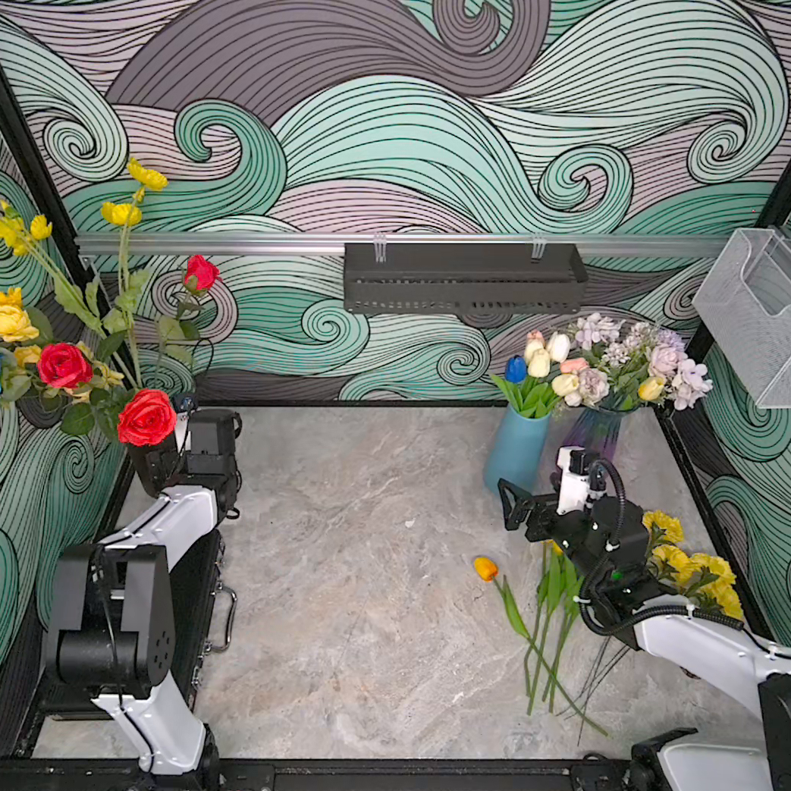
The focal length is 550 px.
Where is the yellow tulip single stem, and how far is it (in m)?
(552, 583), 0.942 m
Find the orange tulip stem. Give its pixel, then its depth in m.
(485, 569), 0.951 m
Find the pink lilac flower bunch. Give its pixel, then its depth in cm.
(620, 362), 89.8 cm
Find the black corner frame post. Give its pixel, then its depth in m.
(697, 350), 1.142 m
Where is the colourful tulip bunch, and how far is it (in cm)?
(544, 371), 86.0 cm
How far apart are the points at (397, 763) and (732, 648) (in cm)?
47.8
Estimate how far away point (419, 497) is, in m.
1.083
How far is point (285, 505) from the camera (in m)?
1.066
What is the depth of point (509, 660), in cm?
87.3
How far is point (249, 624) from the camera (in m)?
0.913
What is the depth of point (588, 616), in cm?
67.7
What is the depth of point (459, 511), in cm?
105.9
